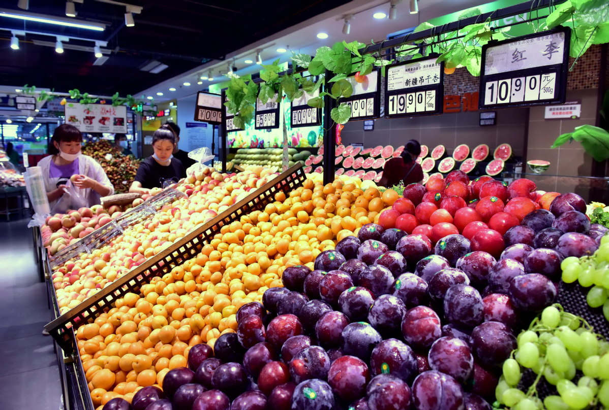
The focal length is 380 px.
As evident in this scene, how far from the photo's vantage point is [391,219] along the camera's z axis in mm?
1623

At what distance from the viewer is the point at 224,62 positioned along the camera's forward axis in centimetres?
929

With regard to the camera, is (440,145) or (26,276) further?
(440,145)

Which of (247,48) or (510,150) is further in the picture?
(247,48)

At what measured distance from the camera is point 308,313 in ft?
3.86

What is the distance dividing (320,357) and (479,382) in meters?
0.38

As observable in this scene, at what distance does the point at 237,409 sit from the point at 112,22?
9.11m

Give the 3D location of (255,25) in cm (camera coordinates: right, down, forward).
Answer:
(-106, -391, 829)

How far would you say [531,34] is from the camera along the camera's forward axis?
5.24ft

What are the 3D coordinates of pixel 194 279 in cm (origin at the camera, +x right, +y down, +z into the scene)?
(-57, 39, 199)

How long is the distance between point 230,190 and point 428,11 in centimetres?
429

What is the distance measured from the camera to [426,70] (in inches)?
75.9

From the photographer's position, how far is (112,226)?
3.04 m

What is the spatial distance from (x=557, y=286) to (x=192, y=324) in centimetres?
135

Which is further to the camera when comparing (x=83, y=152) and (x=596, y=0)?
(x=83, y=152)

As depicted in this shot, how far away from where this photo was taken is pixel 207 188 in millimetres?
3131

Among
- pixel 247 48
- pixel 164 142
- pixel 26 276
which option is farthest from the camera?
pixel 247 48

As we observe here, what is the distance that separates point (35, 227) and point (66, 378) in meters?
3.49

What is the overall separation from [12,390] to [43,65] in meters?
13.2

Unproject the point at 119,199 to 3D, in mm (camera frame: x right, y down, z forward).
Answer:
(-1761, -56, 3633)

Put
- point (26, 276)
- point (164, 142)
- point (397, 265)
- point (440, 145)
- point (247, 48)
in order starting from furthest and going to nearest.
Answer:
point (247, 48) > point (440, 145) > point (26, 276) > point (164, 142) > point (397, 265)

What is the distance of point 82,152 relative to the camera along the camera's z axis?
8.27 metres

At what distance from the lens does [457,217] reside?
1474 millimetres
